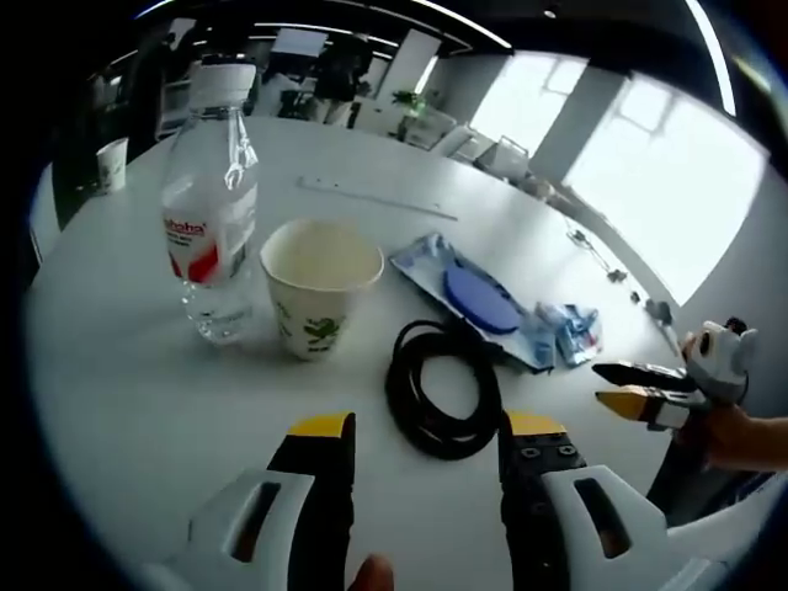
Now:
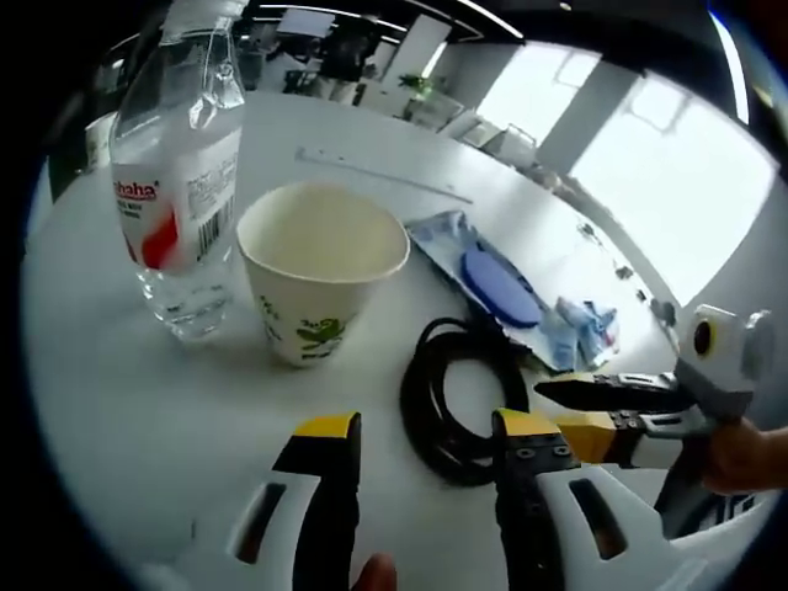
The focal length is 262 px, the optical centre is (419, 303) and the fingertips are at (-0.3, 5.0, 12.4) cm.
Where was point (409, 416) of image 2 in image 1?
[394, 401]
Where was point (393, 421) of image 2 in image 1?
[380, 405]
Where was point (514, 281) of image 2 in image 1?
[492, 291]
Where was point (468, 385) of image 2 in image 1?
[445, 377]
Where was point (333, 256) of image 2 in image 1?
[329, 272]
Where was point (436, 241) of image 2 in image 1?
[417, 265]
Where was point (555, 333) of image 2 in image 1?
[535, 334]
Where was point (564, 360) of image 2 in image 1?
[544, 358]
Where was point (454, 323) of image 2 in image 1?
[433, 325]
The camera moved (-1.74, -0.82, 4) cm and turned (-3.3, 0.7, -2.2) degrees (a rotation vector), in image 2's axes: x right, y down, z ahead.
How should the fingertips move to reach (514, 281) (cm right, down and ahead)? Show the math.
In image 1: (492, 291)
Lens distortion: too large to triangulate
Depth ≈ 28.4 cm
Right of the camera ≈ 10.8 cm
Down from the camera ≈ -2.6 cm
From the fingertips = (right, down, depth) - fingertips = (10.8, -2.6, 28.4) - (-0.3, 5.0, 12.4) = (11.1, -7.6, 16.0) cm
Would the fingertips close on that exact spot? no
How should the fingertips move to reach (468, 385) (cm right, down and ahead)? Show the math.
In image 1: (445, 377)
Lens distortion: small
With the camera's turn undone = (445, 377) rotated by (3.3, -0.7, 2.2) degrees = (439, 362)
Disparity in x = 439 - 468 = -29 px
Pixels from centre = 439 - 419 = 20 px
Depth = (focal length · move right - pixels from centre · move ahead) / disparity = (262 · (-1.74) - 20 · 4) / (-29) = (-455.88 - 80) / (-29) = -535.88 / (-29) = 18.5 cm
Right of the camera ≈ 3.6 cm
Down from the camera ≈ 6.1 cm
From the fingertips = (right, down, depth) - fingertips = (3.6, 6.1, 18.5) - (-0.3, 5.0, 12.4) = (3.9, 1.1, 6.1) cm
Would the fingertips close on that exact spot? no
